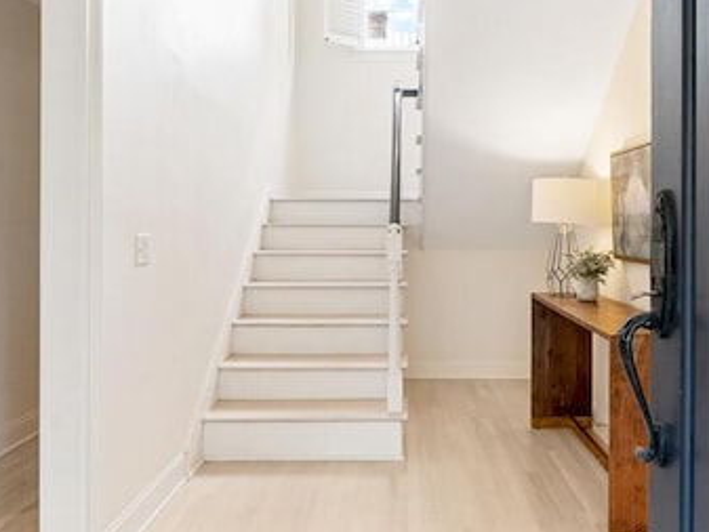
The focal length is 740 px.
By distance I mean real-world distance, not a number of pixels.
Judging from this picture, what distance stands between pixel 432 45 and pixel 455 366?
8.13 feet

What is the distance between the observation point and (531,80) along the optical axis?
4.20m

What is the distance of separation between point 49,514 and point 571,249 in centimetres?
362

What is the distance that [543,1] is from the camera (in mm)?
3781

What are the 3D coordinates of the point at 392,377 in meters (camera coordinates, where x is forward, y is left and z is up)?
(3.66, -0.20, -0.55)

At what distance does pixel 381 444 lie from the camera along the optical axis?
360cm

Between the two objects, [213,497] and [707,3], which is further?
[213,497]

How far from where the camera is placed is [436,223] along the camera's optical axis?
17.0 ft

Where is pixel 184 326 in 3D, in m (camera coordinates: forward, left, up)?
(3.40, 0.75, -0.27)

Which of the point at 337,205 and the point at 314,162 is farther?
the point at 314,162

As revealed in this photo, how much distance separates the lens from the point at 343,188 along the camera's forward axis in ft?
21.0

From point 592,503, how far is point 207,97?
259 centimetres

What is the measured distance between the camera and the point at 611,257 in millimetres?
3919

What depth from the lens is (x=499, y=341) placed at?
5487 millimetres

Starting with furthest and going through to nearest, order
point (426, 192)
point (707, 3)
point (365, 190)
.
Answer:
1. point (365, 190)
2. point (426, 192)
3. point (707, 3)

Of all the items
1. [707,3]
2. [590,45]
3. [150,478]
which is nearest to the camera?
[707,3]

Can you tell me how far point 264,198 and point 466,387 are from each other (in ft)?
6.38

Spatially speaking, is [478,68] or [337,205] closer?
[478,68]

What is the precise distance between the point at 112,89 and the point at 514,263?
3603 millimetres

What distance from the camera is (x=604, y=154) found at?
168 inches

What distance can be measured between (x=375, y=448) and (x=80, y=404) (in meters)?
1.60

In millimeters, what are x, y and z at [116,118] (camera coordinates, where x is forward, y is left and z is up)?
(2553, 794, 501)

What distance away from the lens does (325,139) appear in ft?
20.9
